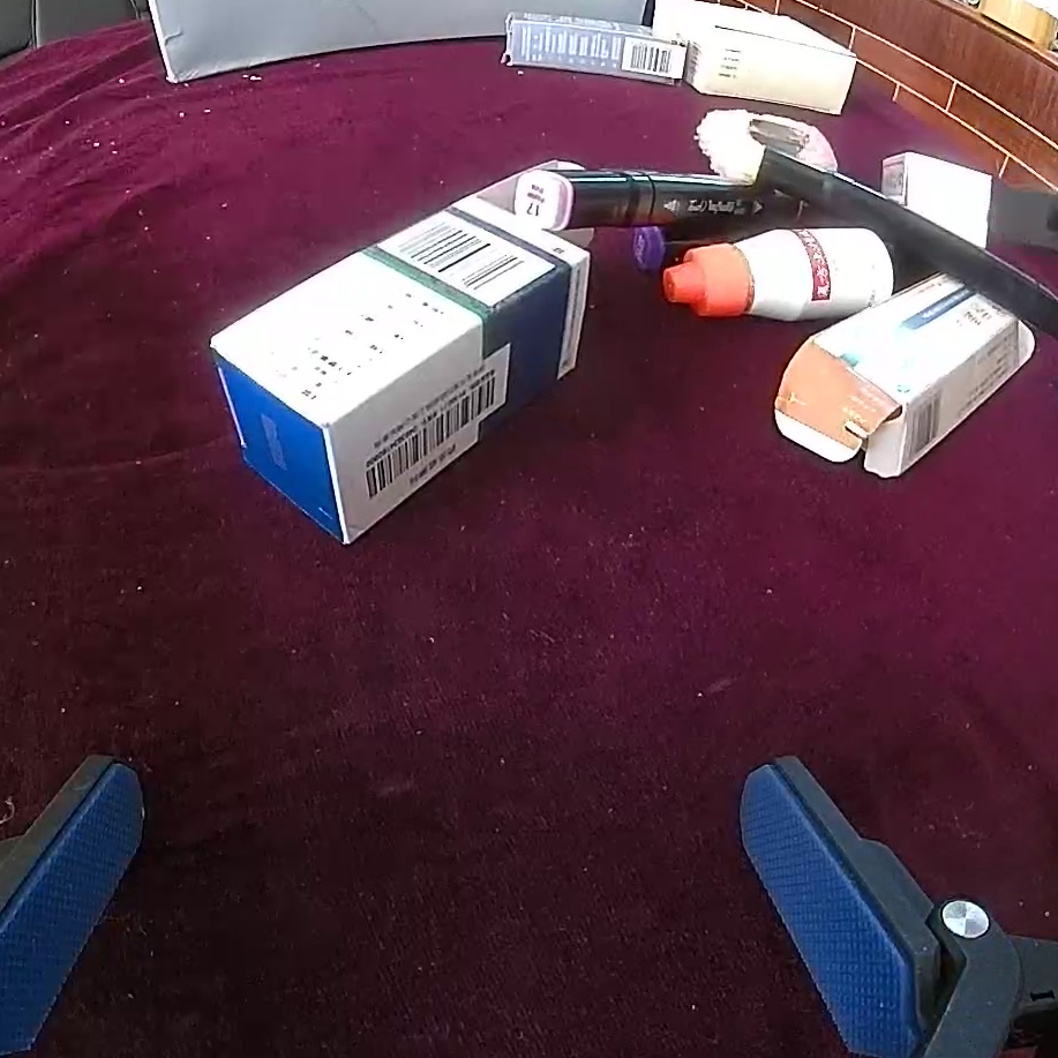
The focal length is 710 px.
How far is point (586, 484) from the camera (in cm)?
14.6
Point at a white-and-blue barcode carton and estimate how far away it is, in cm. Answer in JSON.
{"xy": [376, 370], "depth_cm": 11.7}
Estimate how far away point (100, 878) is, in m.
0.091
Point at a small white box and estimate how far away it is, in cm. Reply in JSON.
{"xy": [742, 53], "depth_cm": 27.1}
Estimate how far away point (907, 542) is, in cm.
13.7
